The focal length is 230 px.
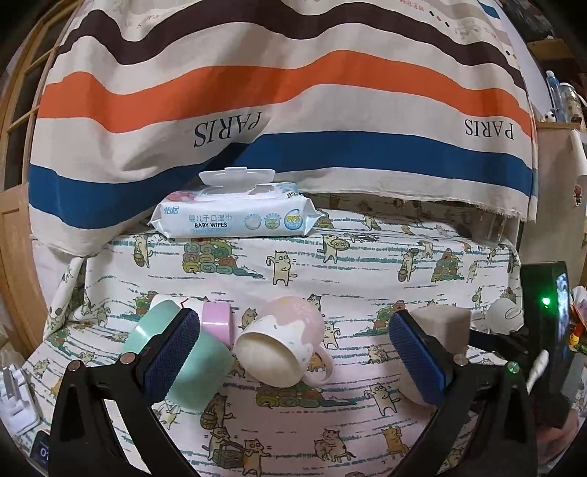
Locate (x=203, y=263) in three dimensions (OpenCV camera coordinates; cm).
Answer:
(-11.9, 2.5, 28.7)

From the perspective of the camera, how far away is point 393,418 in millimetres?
173

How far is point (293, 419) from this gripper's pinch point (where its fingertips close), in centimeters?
15.4

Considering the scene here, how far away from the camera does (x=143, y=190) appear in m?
0.238

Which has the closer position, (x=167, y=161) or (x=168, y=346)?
(x=168, y=346)

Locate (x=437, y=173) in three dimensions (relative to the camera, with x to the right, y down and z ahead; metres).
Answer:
(0.256, -0.127, 0.324)

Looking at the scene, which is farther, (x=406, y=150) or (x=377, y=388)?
(x=406, y=150)

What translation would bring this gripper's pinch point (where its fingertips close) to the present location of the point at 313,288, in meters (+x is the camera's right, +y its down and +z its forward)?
(0.030, 0.028, 0.187)

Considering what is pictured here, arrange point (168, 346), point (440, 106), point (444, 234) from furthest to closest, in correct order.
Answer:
point (444, 234)
point (440, 106)
point (168, 346)

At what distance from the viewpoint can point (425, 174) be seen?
1.059 ft

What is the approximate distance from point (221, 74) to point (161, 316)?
10.91 inches

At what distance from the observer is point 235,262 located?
0.965 feet

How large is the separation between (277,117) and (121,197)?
0.837 feet

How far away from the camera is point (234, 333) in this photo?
0.935ft

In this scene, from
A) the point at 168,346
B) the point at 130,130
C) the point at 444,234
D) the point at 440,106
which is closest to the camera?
the point at 168,346

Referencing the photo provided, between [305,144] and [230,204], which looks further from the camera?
[305,144]

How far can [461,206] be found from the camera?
0.494m

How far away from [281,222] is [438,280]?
30.3cm

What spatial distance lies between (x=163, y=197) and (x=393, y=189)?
356 mm

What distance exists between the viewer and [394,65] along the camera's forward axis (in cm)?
25.9

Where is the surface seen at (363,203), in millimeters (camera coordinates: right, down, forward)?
(151, -89, 454)

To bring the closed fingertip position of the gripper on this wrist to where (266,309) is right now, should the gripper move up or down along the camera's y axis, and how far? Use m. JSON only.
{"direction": "down", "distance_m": 0.042}

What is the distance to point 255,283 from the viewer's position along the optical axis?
12.00 inches

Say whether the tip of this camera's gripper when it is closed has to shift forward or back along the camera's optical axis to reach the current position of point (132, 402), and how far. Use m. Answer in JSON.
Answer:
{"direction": "back", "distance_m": 0.089}

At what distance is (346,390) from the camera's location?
22.2cm

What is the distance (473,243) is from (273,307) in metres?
0.420

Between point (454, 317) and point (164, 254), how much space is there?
35.7cm
